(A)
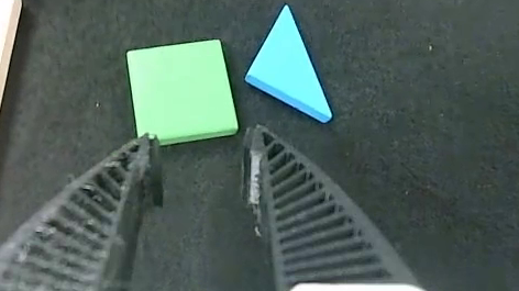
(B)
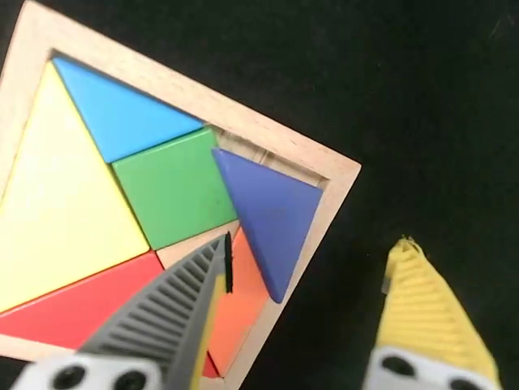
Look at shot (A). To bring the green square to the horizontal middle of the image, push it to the right.
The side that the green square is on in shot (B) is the left.
